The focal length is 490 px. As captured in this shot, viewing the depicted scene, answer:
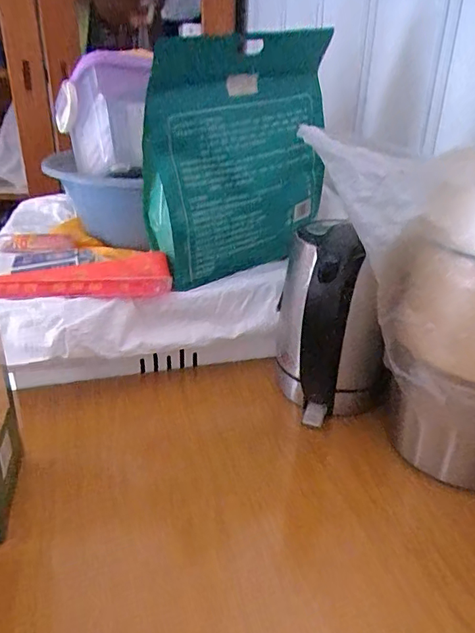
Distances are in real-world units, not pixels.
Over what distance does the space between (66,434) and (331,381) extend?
35.1cm

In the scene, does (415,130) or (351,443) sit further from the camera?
(415,130)

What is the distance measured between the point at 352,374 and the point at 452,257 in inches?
7.94

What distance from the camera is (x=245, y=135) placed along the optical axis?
0.624 meters

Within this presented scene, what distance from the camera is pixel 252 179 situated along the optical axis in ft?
2.117

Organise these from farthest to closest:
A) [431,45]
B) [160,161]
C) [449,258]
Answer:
[431,45] → [160,161] → [449,258]

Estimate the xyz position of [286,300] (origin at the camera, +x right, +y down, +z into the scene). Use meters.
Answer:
(0.058, -0.019, 0.580)

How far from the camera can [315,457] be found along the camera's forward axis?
0.604m

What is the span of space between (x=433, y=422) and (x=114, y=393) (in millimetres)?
398

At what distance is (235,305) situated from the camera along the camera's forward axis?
63.3 centimetres

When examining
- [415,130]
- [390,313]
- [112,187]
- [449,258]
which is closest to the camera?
[449,258]

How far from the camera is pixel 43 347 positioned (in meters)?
0.557

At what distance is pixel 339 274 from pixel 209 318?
0.697 ft

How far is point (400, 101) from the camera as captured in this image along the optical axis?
0.674 m

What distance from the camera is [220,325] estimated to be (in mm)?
629

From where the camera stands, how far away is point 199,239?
0.614 metres

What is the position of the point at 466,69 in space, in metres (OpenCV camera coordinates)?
(0.274, -0.295, 0.585)

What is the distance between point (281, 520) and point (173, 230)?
389 millimetres

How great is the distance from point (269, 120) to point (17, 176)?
1115 mm

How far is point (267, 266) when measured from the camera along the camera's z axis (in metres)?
0.699

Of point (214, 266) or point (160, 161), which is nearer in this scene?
point (160, 161)

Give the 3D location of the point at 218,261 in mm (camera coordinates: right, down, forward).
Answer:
(-26, -73, 647)

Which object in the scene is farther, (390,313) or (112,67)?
(112,67)
